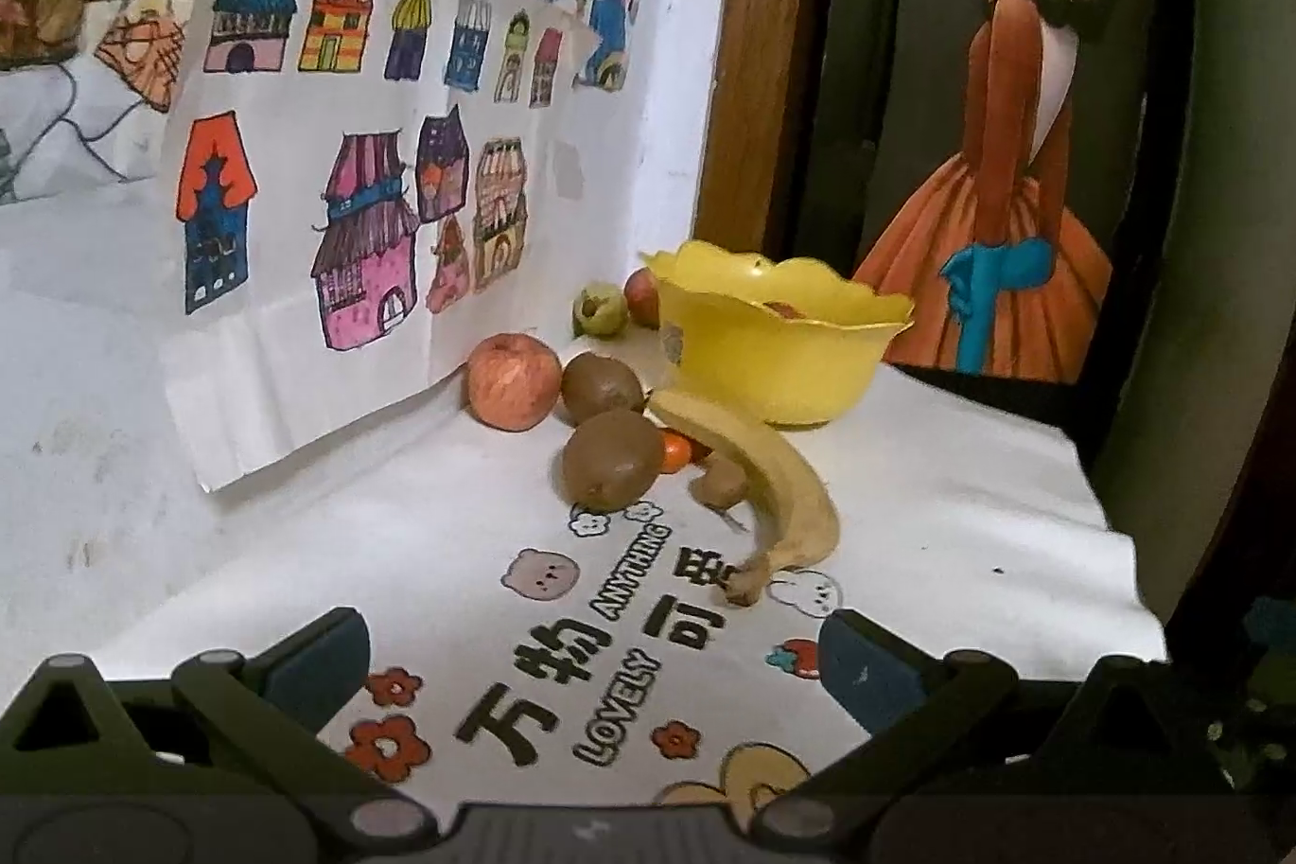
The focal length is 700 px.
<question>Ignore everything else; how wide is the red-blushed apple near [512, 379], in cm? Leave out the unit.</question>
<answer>6.3</answer>
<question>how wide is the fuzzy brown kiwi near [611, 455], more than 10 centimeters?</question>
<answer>Nope</answer>
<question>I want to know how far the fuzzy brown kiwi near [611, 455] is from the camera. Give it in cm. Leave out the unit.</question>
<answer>38.1</answer>
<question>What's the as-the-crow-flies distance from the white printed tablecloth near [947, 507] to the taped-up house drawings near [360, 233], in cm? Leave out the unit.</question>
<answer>41.2</answer>
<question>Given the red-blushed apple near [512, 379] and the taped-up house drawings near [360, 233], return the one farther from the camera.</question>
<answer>red-blushed apple</answer>
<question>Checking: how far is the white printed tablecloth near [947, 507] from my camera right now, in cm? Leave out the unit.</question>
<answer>44.3</answer>
